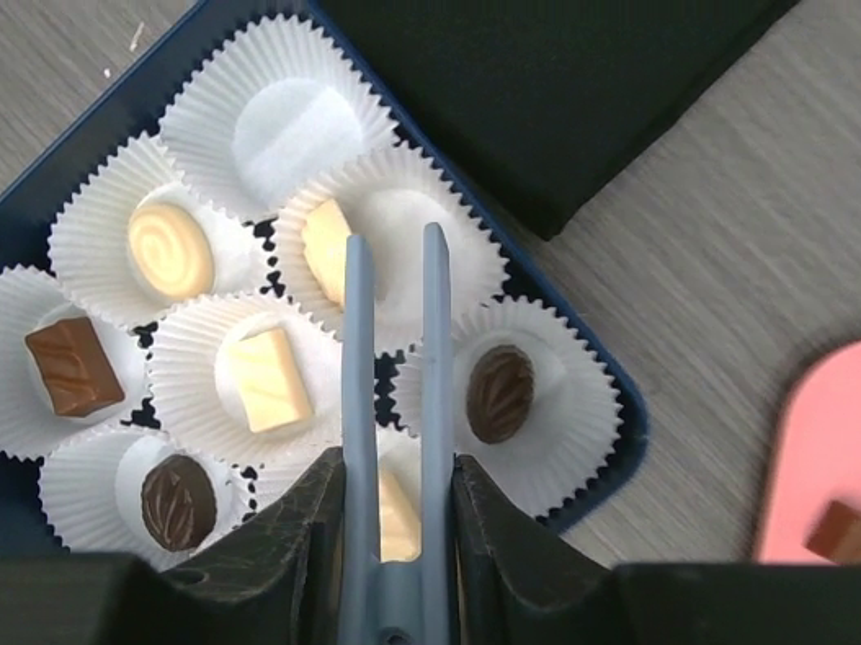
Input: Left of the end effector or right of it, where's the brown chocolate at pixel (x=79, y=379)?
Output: left
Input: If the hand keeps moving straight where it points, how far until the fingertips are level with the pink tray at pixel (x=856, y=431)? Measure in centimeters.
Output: 5.0 cm
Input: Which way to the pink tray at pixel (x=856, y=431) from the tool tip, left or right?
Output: right
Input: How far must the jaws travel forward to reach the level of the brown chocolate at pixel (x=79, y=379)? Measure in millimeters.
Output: 69 mm
